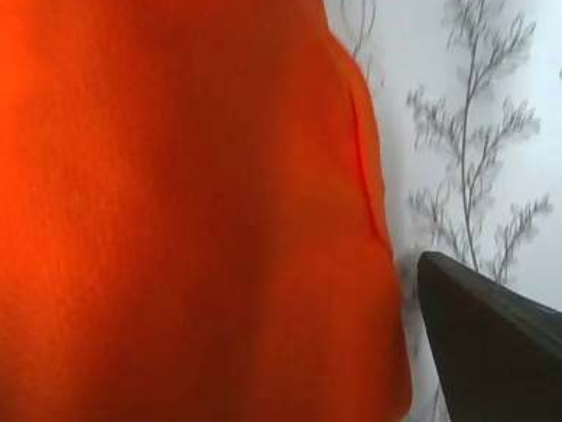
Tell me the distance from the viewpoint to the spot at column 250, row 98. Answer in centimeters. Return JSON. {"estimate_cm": 9.1}
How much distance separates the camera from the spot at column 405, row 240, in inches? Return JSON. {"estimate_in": 6.0}
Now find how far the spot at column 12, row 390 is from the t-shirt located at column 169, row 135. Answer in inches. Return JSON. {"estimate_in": 1.6}
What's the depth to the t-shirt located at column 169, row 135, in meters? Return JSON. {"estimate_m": 0.080}
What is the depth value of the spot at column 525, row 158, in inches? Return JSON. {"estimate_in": 5.9}
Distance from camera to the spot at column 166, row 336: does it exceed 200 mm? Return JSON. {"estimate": false}
